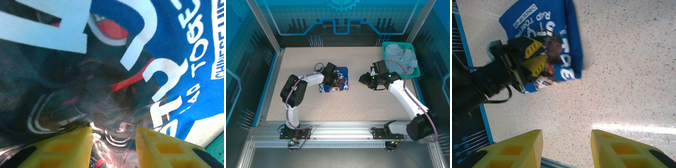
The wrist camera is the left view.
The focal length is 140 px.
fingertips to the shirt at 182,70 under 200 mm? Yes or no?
Yes

